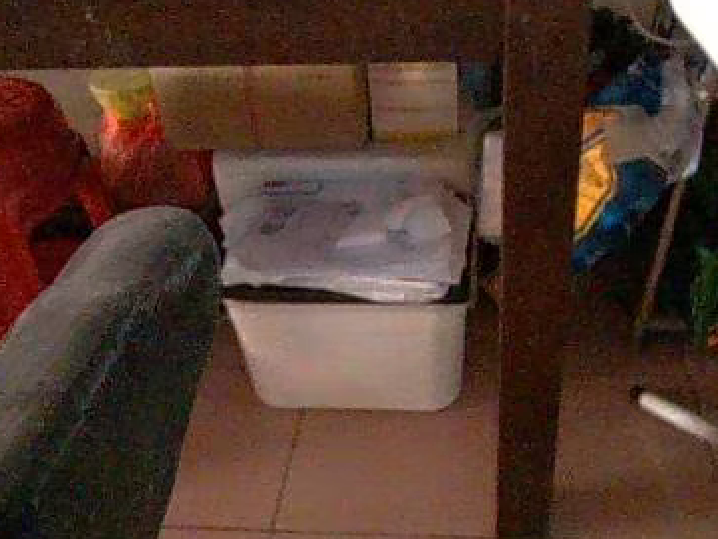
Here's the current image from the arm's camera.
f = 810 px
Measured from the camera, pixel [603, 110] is 0.904 meters away.
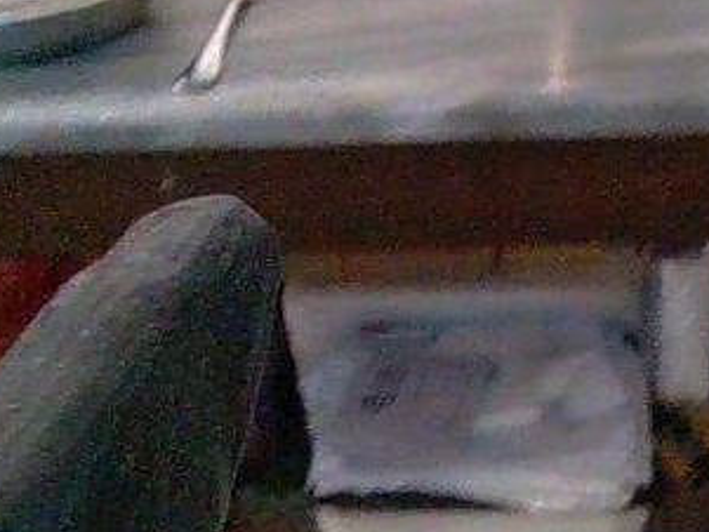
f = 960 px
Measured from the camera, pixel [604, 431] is 0.846 meters away.
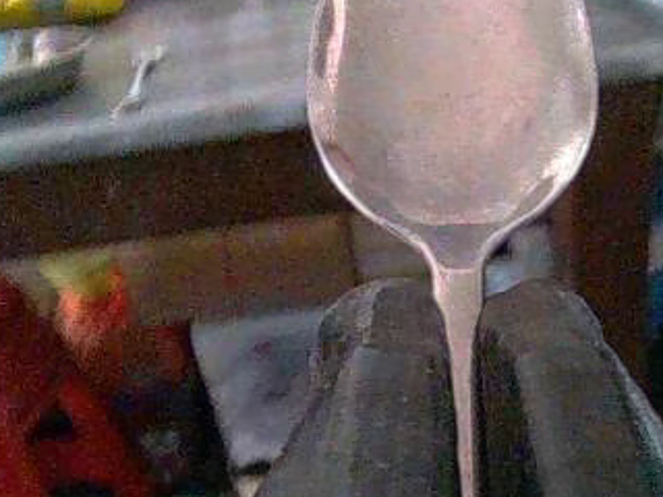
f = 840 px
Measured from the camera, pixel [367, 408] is 0.070 meters away.
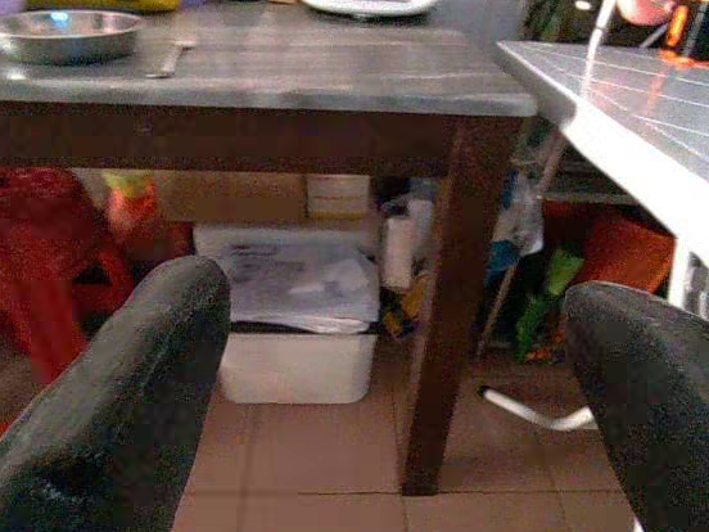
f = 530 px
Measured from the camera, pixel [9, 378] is 1.060 meters away.
